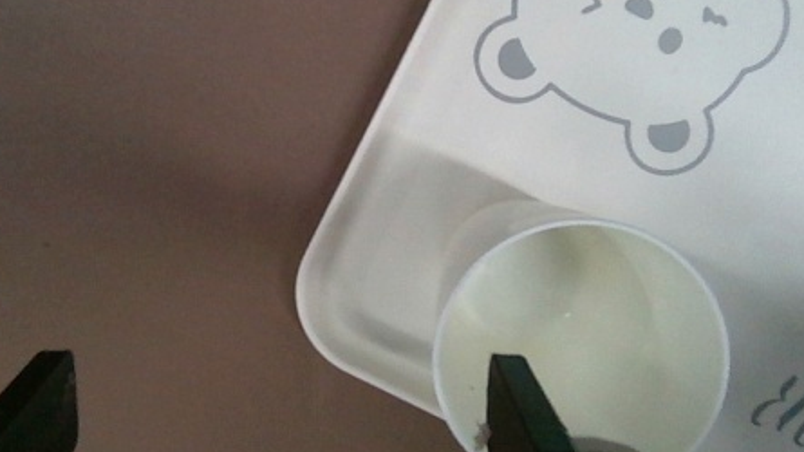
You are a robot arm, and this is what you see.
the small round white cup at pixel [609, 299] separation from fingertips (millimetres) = 139
